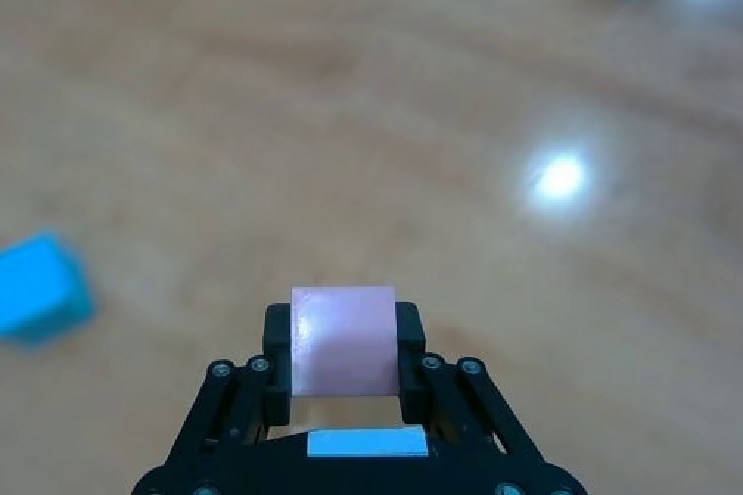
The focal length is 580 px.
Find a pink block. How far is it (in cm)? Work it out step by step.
Position in the image: (344, 327)
Edge pixels: (343, 288), (345, 396)
Size in the image = sqrt((345 - 343)^2 + (396 - 288)^2) = 108 px
Actual size ≈ 2.9 cm
Distance from the camera = focal length * actual size / size in the image = 580 * 2.9 / 108 = 15.6 cm
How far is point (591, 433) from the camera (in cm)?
21.3
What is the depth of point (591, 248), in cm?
24.6
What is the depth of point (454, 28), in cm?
30.3
